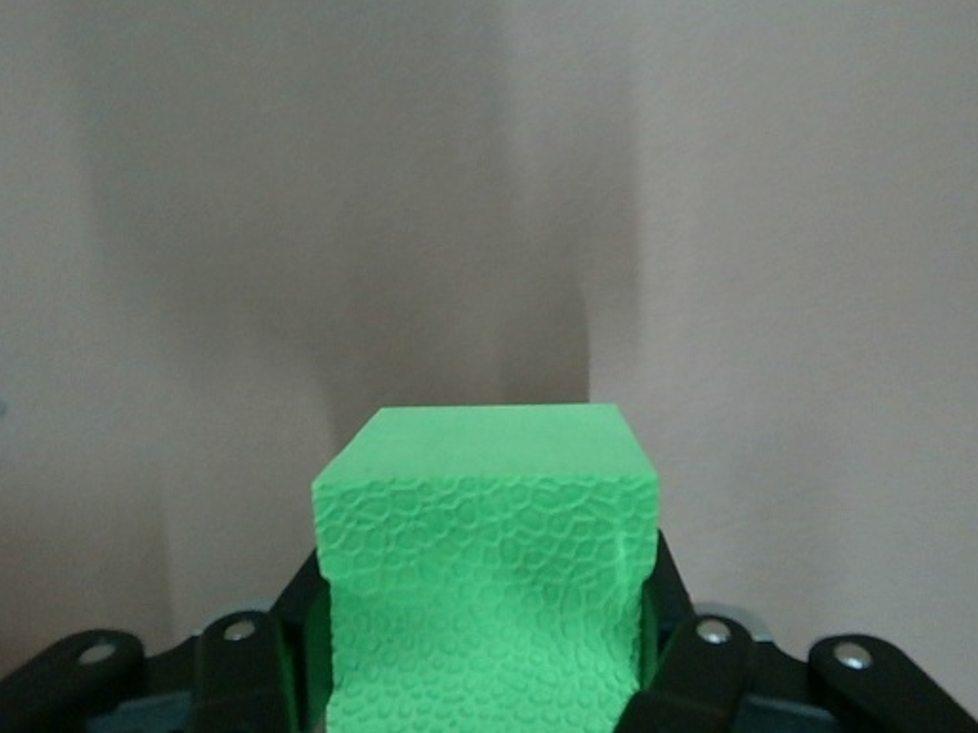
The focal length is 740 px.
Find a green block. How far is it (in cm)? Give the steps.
Location: (487, 534)
Endpoints: (331, 583), (640, 583)
Span in pixels = 640 - 331 = 309 px
Physical span ≈ 5.5 cm
Depth = focal length × physical span / span in pixels = 740 × 5.5 / 309 = 13.2 cm
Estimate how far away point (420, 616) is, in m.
0.129
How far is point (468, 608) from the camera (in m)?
0.129
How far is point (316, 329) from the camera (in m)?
0.206
